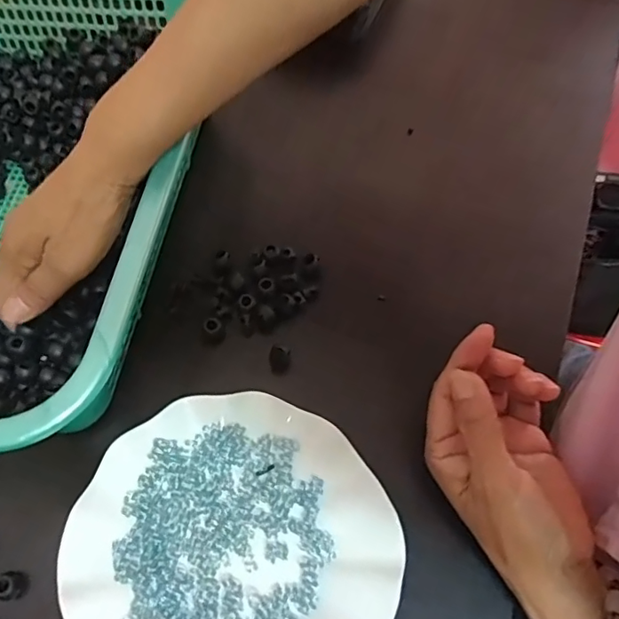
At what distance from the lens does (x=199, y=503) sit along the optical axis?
12.42 inches

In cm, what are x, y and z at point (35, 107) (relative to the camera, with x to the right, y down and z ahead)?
(-22.6, -16.5, 43.0)

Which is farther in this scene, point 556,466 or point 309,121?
point 309,121

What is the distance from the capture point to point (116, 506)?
0.305 meters

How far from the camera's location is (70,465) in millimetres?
342

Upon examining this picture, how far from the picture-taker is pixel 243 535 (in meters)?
0.309

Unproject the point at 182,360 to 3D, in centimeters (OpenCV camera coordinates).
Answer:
(-9.5, 3.9, 38.8)

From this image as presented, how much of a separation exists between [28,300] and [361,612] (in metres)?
0.269

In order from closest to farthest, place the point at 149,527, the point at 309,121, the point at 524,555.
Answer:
the point at 524,555 < the point at 149,527 < the point at 309,121

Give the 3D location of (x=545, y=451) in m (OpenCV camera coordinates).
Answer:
(0.138, 0.086, 0.328)

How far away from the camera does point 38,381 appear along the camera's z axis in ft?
1.066

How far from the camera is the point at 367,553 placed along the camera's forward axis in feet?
0.976

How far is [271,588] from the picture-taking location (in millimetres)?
297

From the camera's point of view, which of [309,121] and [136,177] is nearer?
[136,177]

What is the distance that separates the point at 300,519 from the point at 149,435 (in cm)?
10.7

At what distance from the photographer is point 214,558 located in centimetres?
30.3

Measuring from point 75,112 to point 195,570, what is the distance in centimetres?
36.7

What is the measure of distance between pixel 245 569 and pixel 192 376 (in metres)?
0.143

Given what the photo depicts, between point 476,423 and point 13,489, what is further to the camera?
point 13,489

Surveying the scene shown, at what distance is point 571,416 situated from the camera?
34.3 centimetres

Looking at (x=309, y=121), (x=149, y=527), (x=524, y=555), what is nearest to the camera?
(x=524, y=555)

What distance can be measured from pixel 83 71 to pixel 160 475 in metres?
0.335

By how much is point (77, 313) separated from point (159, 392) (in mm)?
81
